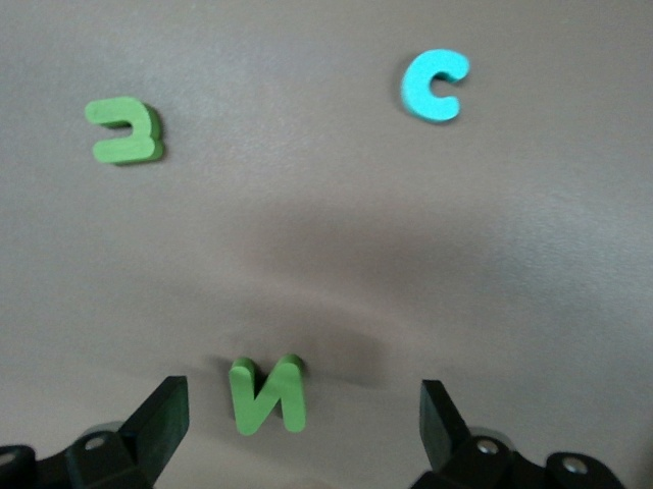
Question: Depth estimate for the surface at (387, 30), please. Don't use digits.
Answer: Fifteen centimetres

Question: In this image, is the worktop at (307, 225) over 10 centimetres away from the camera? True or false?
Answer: True

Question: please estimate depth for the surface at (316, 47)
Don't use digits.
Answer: Fifteen centimetres

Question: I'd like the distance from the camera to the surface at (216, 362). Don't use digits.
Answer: Seventeen centimetres

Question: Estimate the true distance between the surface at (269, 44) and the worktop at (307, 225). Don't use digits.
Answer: Seven centimetres

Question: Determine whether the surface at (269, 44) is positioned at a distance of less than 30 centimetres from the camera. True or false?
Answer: True

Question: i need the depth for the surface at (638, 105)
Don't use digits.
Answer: Fifteen centimetres

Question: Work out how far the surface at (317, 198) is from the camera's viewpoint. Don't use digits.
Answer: Sixteen centimetres

